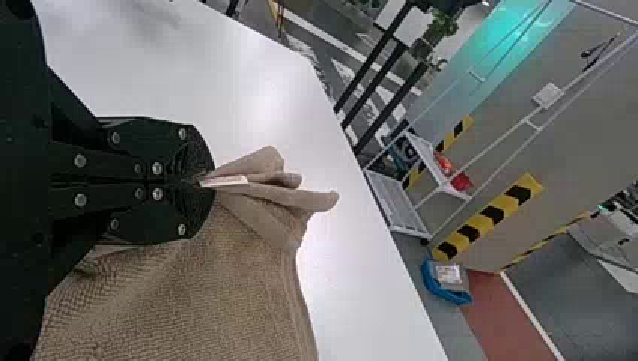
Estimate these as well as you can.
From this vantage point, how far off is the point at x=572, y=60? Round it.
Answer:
I'd say 72 in.
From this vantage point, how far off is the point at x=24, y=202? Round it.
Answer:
I'd say 4 in.
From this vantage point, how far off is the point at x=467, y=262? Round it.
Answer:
I'd say 92 in.
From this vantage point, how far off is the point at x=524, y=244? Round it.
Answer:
I'd say 93 in.
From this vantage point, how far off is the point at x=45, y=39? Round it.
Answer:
I'd say 15 in.
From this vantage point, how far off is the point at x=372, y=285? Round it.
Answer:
I'd say 16 in.
